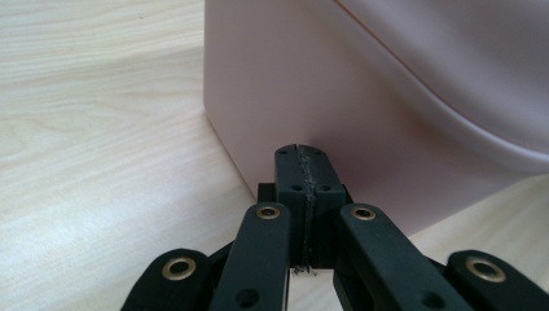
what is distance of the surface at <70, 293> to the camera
Depth: 12.9 cm.
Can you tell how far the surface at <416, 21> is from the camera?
Around 6.2 cm.
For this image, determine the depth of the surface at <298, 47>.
Looks like 8.8 cm.
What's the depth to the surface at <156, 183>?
Estimated at 16.8 cm.
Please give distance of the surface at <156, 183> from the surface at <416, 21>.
15.5 cm or so.
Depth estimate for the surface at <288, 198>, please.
Around 8.1 cm.
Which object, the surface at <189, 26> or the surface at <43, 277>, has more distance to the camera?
The surface at <189, 26> is the farther one.
